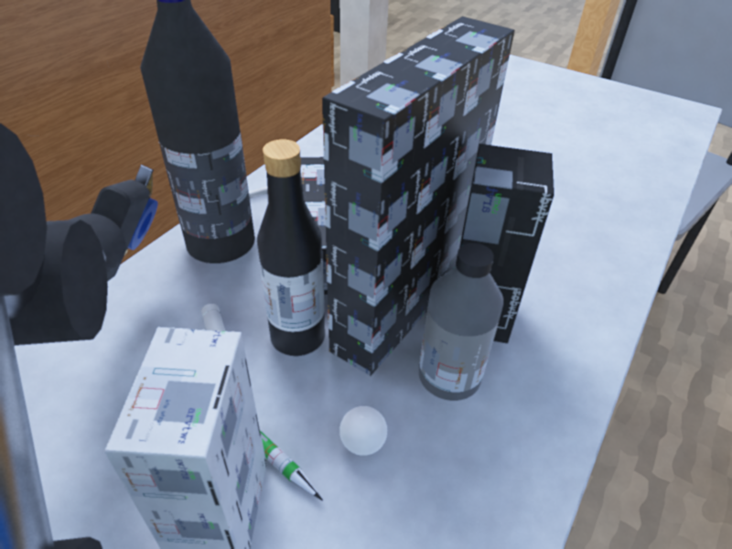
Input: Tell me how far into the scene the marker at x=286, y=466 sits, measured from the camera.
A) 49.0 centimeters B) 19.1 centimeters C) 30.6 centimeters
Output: A
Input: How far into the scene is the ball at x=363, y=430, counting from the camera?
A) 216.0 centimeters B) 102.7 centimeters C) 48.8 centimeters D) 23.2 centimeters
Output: C
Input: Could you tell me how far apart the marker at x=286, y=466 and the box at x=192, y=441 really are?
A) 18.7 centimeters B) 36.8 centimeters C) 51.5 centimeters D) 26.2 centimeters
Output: A
